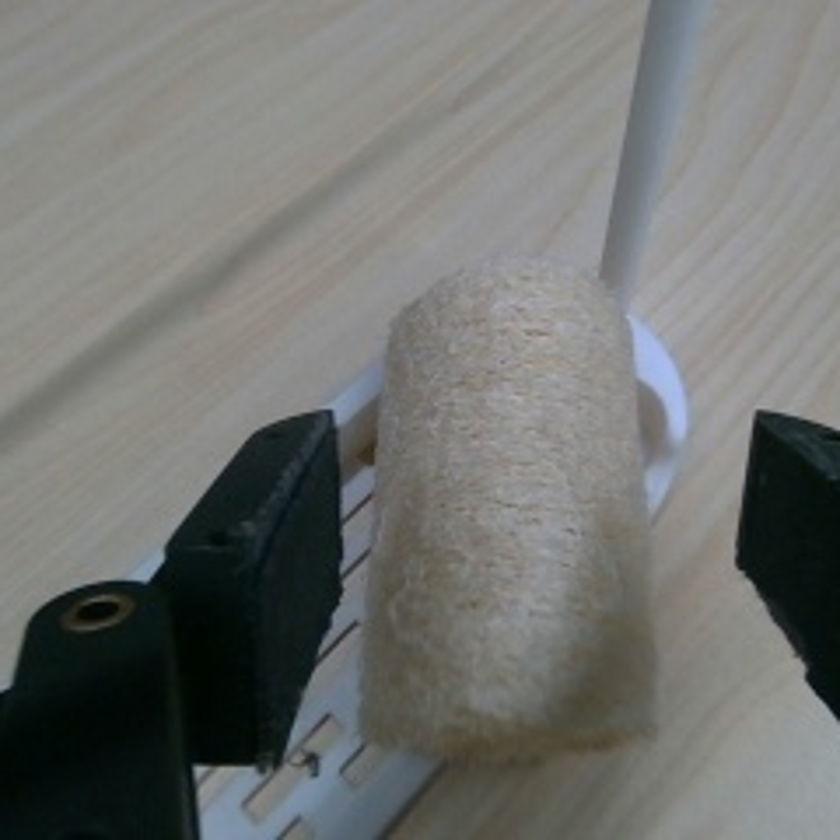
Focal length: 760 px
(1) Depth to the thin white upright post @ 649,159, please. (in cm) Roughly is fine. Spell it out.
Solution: twelve centimetres
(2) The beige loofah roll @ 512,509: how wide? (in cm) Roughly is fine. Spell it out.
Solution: four centimetres
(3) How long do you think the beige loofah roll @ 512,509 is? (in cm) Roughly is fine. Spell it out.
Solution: eight centimetres
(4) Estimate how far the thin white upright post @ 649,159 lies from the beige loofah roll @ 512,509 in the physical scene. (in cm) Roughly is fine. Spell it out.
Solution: six centimetres
